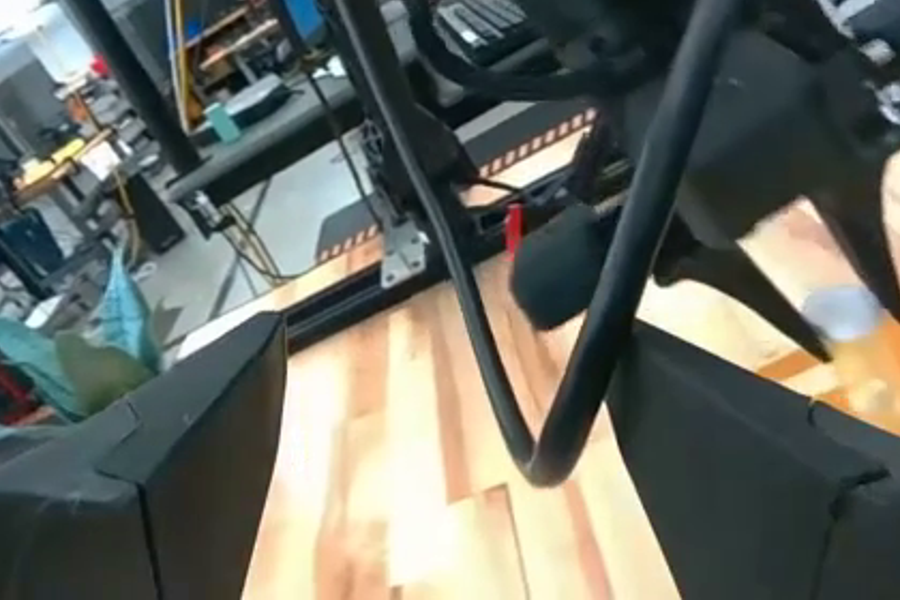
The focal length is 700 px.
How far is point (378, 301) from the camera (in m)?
0.71
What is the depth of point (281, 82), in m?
1.15
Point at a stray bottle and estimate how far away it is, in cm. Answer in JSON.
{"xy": [841, 309], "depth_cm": 26.1}
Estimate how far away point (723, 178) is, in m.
0.19
